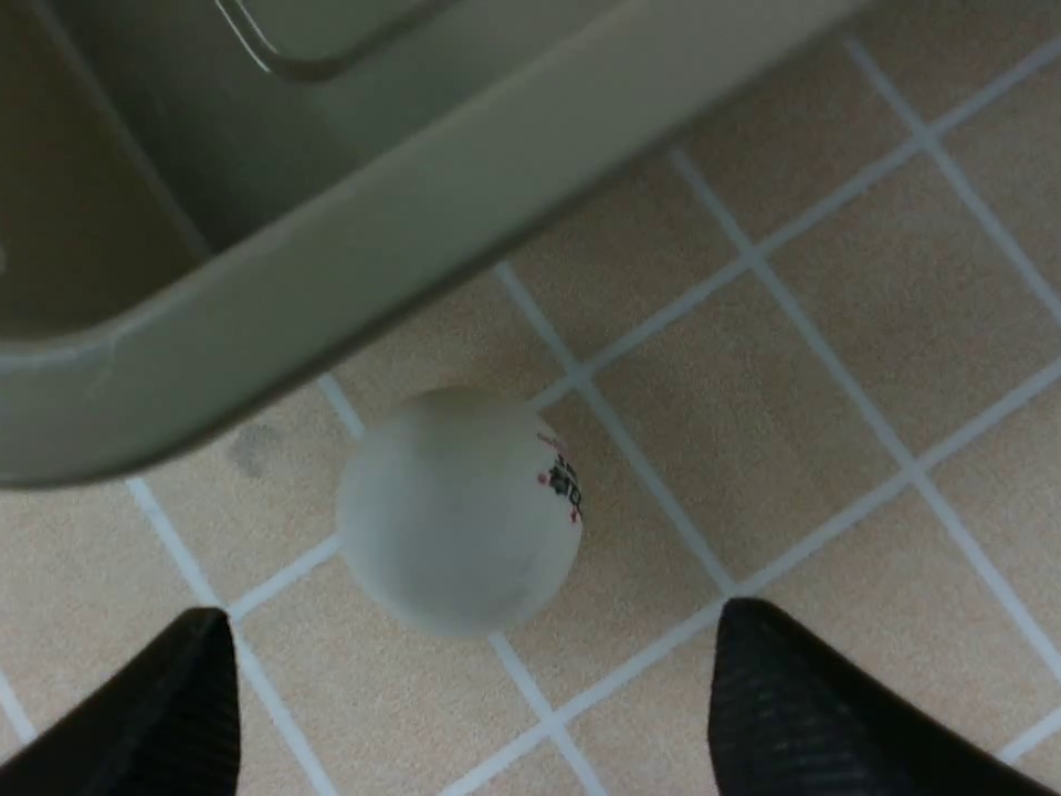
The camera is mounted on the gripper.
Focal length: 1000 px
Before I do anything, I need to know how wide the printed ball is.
3.8 centimeters.

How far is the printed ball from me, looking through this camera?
14.6 centimeters.

